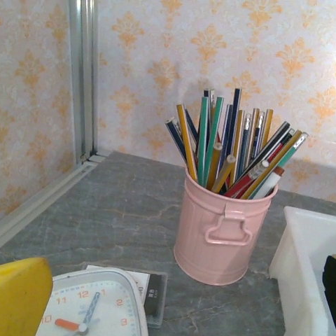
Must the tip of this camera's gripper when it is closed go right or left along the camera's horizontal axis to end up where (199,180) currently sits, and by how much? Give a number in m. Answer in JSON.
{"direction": "right", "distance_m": 0.025}

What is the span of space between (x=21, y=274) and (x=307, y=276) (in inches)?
8.44

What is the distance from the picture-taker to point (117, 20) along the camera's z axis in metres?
0.479

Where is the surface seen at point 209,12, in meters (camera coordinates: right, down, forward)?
(0.066, -0.248, 0.436)

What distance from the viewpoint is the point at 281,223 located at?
15.98 inches

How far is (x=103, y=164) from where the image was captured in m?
0.507

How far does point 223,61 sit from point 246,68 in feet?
0.133

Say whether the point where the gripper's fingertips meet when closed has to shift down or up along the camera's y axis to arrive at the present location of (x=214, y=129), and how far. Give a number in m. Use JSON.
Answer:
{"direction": "up", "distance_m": 0.073}

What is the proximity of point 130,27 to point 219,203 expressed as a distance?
0.376m

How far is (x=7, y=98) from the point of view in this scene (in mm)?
378

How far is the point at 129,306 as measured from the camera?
0.714 feet

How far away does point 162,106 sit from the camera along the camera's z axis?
1.714 feet

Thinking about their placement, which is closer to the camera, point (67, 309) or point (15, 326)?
point (15, 326)

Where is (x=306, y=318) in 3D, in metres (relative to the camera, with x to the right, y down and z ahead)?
(0.105, 0.114, 0.200)

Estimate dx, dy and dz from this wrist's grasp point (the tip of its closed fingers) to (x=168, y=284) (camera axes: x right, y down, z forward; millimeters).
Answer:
(-6, 89, 198)

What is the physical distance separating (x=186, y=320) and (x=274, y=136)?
20.0 centimetres

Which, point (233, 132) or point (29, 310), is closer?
point (29, 310)

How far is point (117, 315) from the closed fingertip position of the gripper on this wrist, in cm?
14.9

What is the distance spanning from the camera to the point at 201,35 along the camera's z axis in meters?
0.453

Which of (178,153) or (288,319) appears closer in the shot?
(288,319)

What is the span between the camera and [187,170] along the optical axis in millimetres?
275

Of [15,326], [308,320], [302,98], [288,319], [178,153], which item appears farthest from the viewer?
[178,153]

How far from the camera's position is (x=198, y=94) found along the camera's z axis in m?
0.494

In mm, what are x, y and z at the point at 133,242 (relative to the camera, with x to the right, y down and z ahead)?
(-41, 92, 340)

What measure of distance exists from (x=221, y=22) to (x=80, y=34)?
0.238 metres

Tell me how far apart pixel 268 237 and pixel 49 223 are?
0.958 feet

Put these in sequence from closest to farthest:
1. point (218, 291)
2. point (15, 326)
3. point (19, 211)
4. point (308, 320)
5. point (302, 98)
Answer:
1. point (15, 326)
2. point (308, 320)
3. point (218, 291)
4. point (19, 211)
5. point (302, 98)
